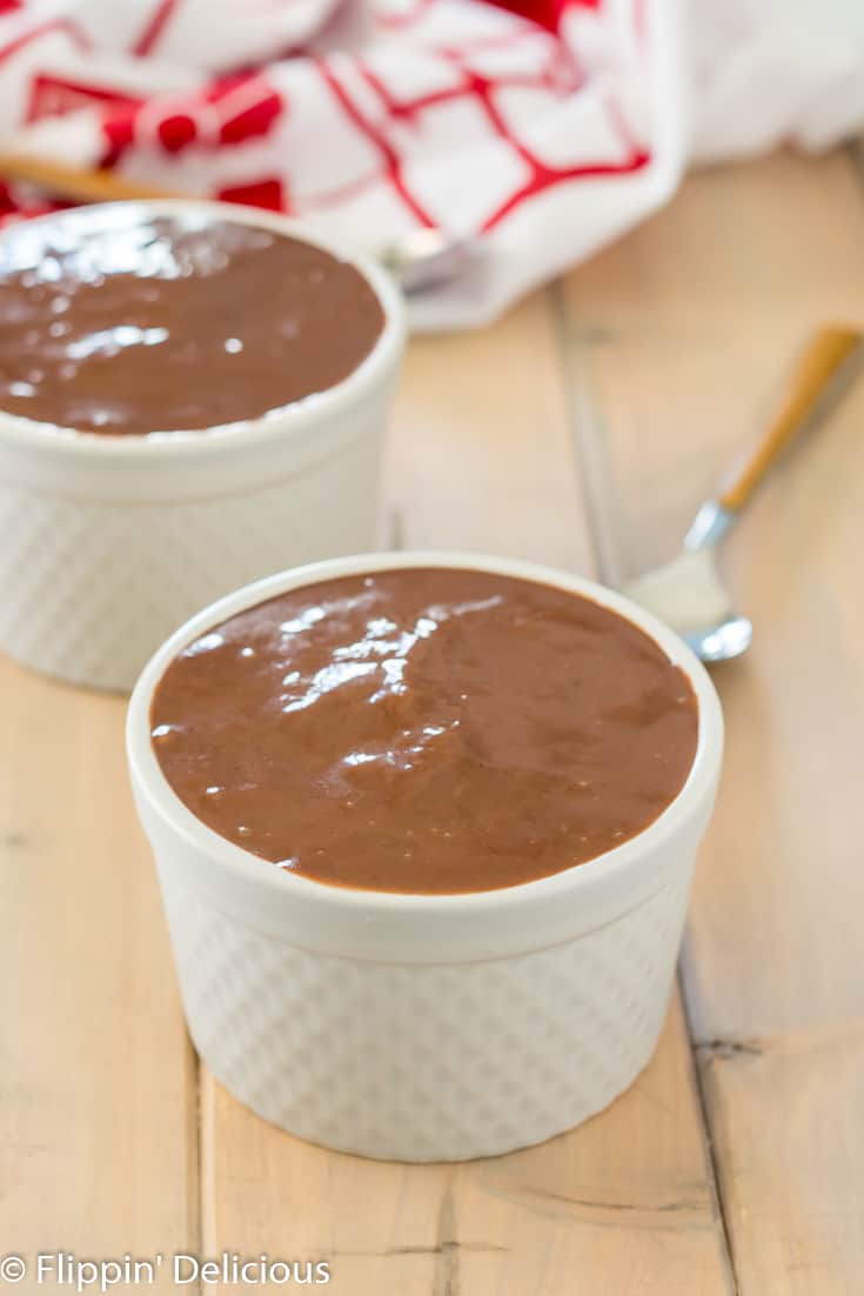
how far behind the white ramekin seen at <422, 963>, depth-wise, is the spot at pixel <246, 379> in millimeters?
120
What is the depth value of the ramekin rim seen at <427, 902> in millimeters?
414
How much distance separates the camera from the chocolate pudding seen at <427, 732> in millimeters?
443
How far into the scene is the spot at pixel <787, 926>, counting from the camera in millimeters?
495
